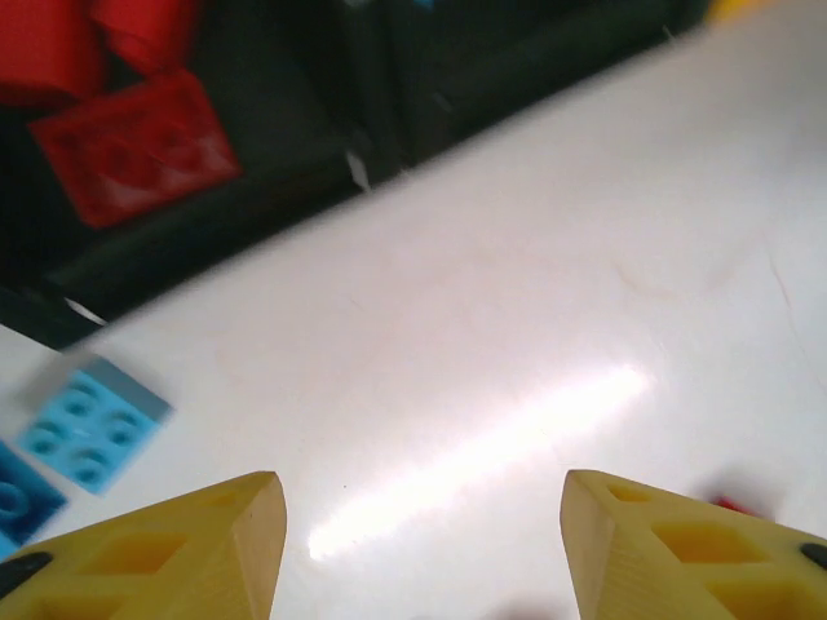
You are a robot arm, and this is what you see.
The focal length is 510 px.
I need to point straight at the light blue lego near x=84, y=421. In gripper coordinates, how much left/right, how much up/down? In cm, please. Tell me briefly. Shift 10.9 centimeters left and 3.2 centimeters down.
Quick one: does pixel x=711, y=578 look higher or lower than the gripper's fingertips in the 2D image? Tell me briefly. In the 2D image, pixel x=711, y=578 appears lower than the gripper's fingertips.
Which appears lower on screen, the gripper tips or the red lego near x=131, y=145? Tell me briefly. In the 2D image, the gripper tips appear lower than the red lego near x=131, y=145.
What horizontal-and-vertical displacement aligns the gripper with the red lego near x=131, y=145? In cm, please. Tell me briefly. Slide 8.8 centimeters left and 5.1 centimeters up.
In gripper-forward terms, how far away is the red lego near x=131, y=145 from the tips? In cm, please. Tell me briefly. 9.0 centimeters in the pointing direction.
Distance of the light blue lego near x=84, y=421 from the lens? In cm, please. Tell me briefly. Around 16.3 centimeters.
